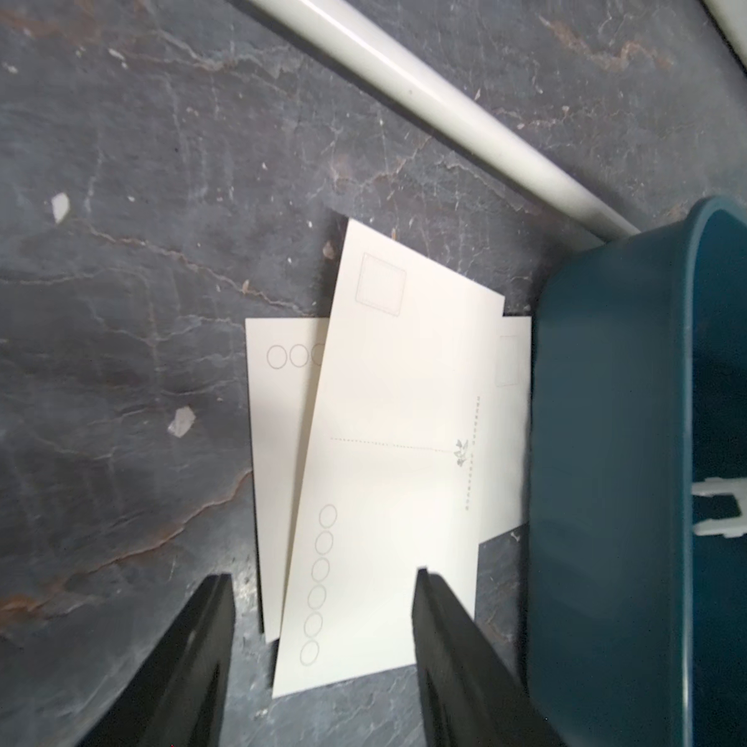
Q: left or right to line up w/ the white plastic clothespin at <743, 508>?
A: right
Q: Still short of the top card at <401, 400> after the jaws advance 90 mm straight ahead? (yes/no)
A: No
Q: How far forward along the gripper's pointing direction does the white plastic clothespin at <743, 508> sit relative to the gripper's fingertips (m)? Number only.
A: 0.083
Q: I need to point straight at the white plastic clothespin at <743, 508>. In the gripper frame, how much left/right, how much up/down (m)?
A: right by 0.200 / down by 0.058
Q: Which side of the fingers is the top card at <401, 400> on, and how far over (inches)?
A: right by 1.2
